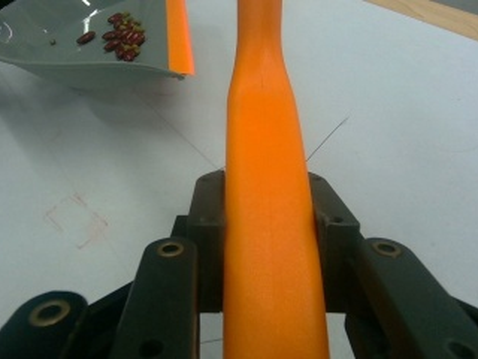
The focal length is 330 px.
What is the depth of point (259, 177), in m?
0.088
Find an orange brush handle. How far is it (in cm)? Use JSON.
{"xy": [275, 325], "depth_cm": 6.9}
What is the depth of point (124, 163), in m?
0.252
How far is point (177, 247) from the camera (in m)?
0.073
